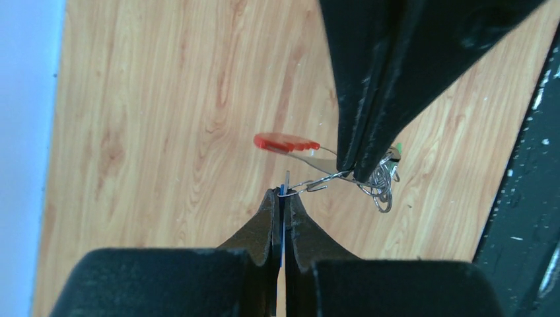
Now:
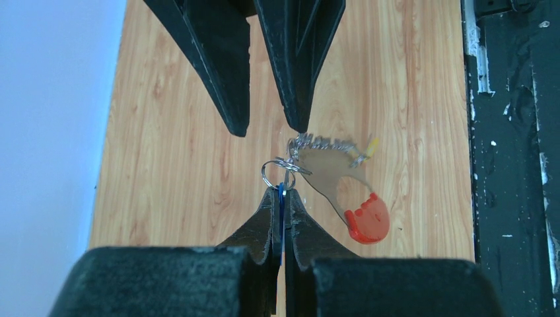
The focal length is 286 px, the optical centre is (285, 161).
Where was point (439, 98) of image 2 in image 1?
[505, 71]
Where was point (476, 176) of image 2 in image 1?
[511, 172]
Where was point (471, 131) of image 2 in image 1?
[526, 121]
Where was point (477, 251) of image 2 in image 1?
[481, 245]
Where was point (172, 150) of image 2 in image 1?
[156, 53]
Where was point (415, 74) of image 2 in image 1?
hidden
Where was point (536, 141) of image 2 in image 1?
out of view
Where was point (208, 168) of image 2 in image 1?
[201, 86]
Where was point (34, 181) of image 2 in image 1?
out of view
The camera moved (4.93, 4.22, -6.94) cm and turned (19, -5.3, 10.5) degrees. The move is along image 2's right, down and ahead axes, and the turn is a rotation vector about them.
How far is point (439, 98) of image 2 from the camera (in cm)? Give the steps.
In image 1: (505, 71)
Lens distortion: small
With the camera's turn undone = (505, 71) rotated by (-19, 5.3, -10.5) degrees = (520, 125)
Disparity in x = 520 - 439 = 81 px
Pixels from centre = 520 - 285 = 235 px
Depth = (focal length × move right - pixels from centre × move ahead) / disparity = (286 × 4.93 - 235 × (-6.94)) / 81 = (1409.98 - (-1630.9)) / 81 = 3040.88 / 81 = 37.5 cm
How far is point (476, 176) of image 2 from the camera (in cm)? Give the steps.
In image 1: (511, 172)
Lens distortion: small
With the camera's turn undone = (511, 172) rotated by (-19, 5.3, -10.5) degrees = (577, 225)
Disparity in x = 577 - 476 = 101 px
Pixels from centre = 577 - 285 = 292 px
Depth = (focal length × move right - pixels from centre × move ahead) / disparity = (286 × 4.93 - 292 × (-6.94)) / 101 = (1409.98 - (-2026.48)) / 101 = 3436.46 / 101 = 34.0 cm
